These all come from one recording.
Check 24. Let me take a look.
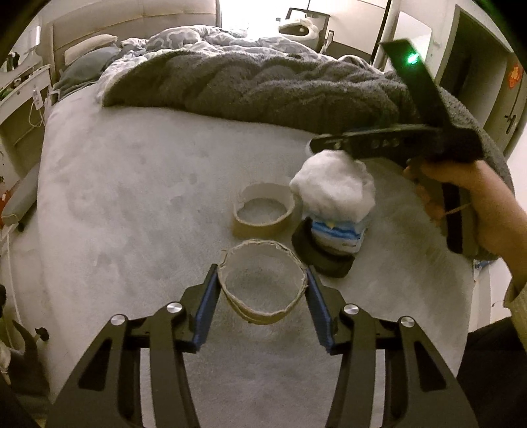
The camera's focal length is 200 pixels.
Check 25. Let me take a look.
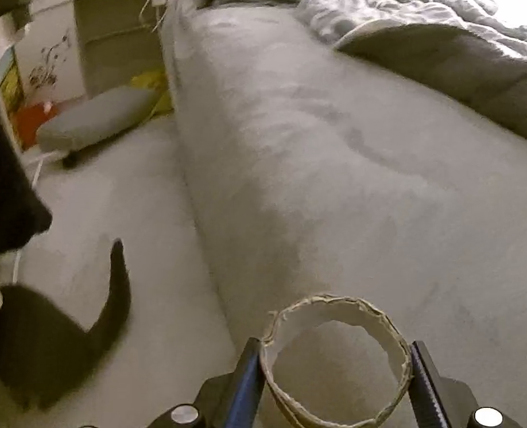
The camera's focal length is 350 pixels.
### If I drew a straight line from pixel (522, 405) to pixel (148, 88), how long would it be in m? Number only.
1.484

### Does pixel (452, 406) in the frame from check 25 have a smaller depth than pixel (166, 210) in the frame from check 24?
yes

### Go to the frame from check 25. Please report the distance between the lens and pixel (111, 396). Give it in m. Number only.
0.541

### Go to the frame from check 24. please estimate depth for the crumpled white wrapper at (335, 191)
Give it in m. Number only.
0.136

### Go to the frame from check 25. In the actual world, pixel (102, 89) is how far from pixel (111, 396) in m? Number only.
1.396

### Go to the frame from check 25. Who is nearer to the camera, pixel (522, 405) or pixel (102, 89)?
pixel (522, 405)

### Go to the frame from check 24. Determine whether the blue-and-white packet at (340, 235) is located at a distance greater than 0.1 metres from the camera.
yes

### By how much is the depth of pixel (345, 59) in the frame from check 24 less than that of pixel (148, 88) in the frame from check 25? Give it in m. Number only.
0.809

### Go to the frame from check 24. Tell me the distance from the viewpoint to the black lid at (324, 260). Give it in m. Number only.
0.144

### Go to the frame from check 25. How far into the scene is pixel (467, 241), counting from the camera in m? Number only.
0.222

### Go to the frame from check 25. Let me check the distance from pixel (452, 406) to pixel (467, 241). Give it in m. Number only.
0.186

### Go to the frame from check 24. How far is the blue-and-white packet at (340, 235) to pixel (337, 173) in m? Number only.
0.047

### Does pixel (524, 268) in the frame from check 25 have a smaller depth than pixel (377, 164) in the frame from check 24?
yes

